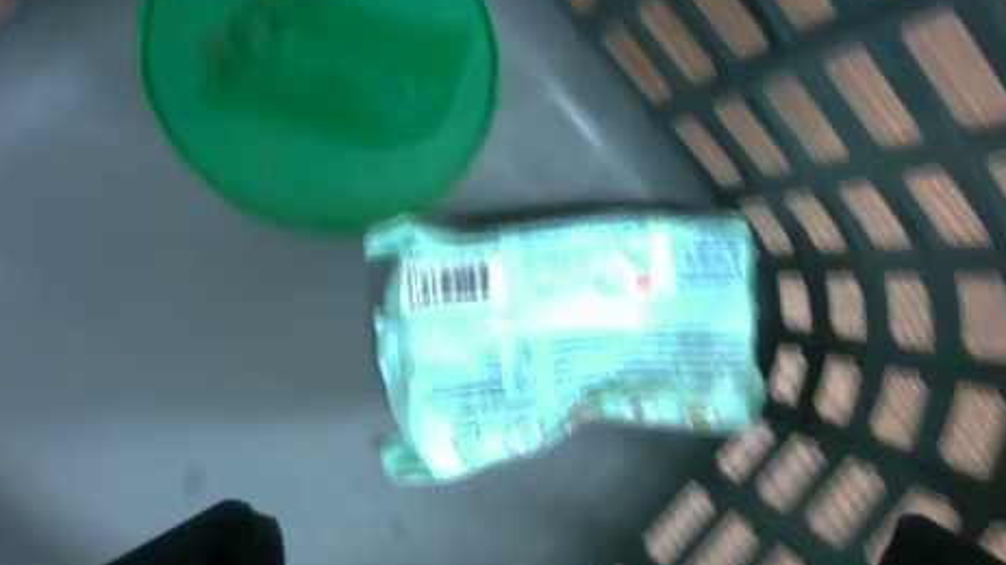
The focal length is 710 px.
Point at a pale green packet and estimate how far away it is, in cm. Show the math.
Position in the image: (559, 324)
Opposite edges: (379, 355), (755, 323)
Size in the image = sqrt((755 - 379)**2 + (355 - 323)**2) = 377 px
Physical size ~ 11.5 cm
Depth = focal length * physical size / size in the image = 710 * 11.5 / 377 = 21.7 cm
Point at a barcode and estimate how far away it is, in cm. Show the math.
Position in the image: (444, 283)
Opposite edges: (407, 286), (489, 286)
Size in the image = 489 - 407 = 82 px
Physical size ~ 2.3 cm
Depth = focal length * physical size / size in the image = 710 * 2.3 / 82 = 19.9 cm
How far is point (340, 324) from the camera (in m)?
0.214
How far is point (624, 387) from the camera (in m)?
0.217
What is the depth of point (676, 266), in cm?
21.7
